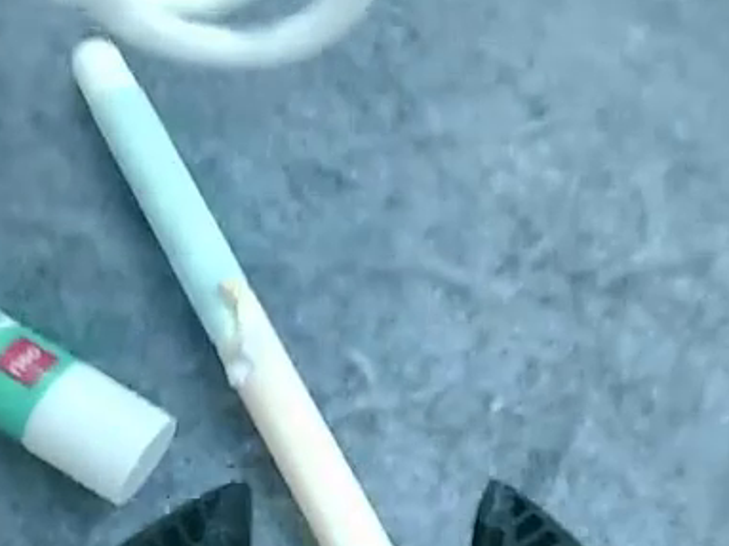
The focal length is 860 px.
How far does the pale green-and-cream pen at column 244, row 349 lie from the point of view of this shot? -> Its depth is about 16.8 cm.
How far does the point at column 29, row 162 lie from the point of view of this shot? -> Its depth is about 18.8 cm.
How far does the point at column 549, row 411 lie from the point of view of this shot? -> Its depth is about 17.7 cm.
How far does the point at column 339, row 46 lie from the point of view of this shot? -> Its depth is about 19.9 cm.
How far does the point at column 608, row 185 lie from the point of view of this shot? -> Its depth is about 19.2 cm.
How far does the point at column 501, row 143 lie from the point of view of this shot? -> Its depth is about 19.4 cm.
